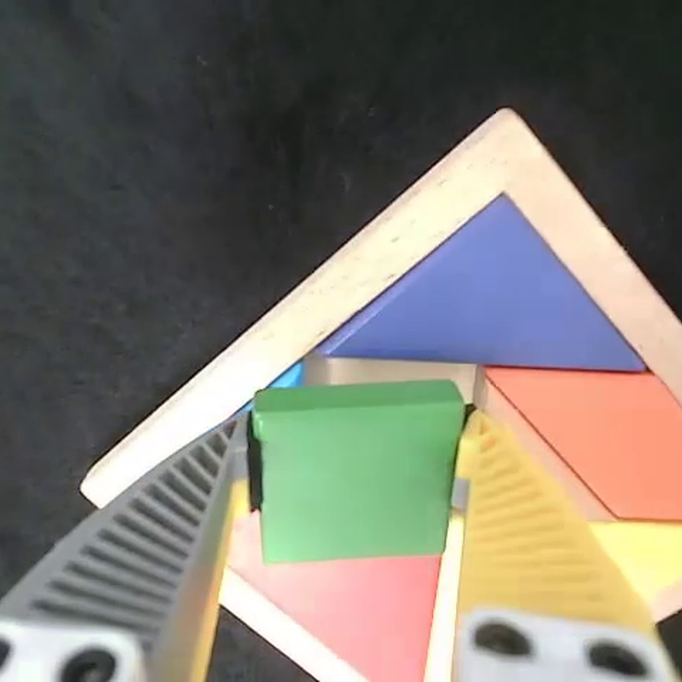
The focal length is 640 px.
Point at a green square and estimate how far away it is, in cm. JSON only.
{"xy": [360, 458], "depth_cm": 11.5}
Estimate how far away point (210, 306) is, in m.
0.135
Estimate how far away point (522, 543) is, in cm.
9.2
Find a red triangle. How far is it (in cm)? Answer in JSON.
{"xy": [365, 607], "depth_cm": 15.6}
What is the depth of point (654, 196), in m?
0.122
